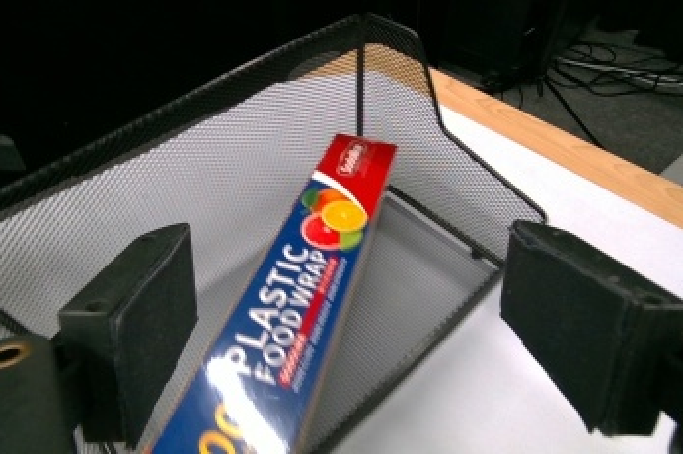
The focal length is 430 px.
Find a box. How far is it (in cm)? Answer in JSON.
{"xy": [241, 411], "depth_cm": 17.3}
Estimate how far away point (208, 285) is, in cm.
34.9
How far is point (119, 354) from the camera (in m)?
0.065
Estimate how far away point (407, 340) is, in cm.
30.7
